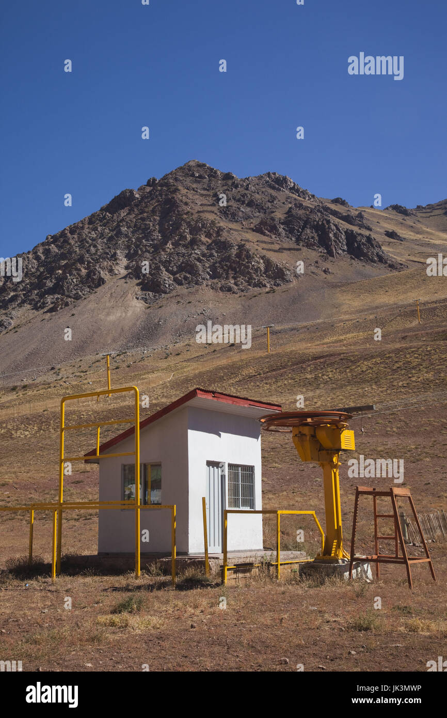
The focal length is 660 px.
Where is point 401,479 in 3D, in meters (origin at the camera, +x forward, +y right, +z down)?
(29.27, 7.93, 5.37)

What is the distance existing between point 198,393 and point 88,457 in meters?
3.07

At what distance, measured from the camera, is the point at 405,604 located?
9906 mm

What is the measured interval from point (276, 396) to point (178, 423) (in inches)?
1469

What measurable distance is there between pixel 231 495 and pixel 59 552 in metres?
4.29

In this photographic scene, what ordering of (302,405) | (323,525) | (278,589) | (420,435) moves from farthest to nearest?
(302,405) → (420,435) → (323,525) → (278,589)

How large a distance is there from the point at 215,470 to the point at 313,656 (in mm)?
8763

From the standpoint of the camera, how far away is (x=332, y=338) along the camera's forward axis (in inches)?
3108

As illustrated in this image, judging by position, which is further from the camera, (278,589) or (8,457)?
(8,457)

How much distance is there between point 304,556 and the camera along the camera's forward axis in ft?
50.4

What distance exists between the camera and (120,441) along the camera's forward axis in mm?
16281

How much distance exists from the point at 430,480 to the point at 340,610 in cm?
2069

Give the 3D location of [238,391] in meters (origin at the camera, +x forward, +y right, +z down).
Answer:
(56.78, 1.27, 2.79)

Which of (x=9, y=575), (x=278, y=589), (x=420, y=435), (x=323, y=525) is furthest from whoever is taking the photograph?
(x=420, y=435)

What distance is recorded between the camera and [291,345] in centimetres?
7938

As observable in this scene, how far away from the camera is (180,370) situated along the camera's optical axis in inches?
2911

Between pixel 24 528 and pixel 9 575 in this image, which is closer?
pixel 9 575

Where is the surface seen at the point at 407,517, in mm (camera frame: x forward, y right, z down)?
(19938, 5588, 4820)

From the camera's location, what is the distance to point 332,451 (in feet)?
43.7

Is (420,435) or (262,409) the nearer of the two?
(262,409)

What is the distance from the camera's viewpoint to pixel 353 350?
64562 millimetres

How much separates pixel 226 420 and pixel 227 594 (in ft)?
18.9
